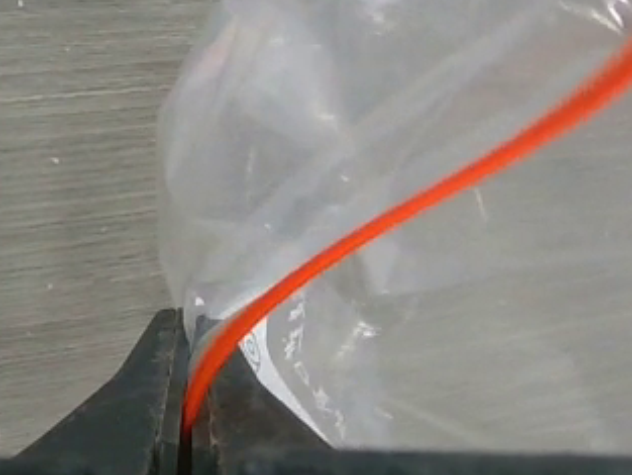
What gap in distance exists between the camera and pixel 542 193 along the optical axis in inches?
16.54

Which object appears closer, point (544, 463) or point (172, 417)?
point (544, 463)

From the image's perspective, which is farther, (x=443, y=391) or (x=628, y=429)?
(x=628, y=429)

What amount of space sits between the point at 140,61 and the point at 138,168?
0.049m

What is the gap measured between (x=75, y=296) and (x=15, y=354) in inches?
1.33

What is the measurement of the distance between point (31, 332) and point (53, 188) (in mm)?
60

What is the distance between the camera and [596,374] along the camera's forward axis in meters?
0.415

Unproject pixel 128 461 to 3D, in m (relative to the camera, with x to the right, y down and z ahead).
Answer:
(-0.019, 0.023, 0.078)

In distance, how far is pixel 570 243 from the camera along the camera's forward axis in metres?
0.422

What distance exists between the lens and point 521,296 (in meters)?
0.405

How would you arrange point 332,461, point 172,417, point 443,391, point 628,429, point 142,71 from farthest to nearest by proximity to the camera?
1. point 628,429
2. point 443,391
3. point 142,71
4. point 172,417
5. point 332,461

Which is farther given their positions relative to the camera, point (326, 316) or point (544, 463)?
point (326, 316)

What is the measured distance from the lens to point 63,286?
0.315m

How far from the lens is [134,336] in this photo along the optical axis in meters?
0.324

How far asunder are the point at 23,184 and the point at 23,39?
0.064 meters

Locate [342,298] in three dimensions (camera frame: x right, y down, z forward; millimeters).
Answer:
(11, 27, 365)

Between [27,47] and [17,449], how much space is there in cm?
16.7

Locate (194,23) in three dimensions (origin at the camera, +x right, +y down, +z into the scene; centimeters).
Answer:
(-5.5, -9.8, 35.7)

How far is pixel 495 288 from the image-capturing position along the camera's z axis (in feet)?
1.312

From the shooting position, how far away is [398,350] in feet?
1.225

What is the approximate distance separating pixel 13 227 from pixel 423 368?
195 millimetres

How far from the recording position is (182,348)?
122 millimetres

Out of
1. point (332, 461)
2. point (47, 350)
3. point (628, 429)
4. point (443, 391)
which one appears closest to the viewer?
point (332, 461)
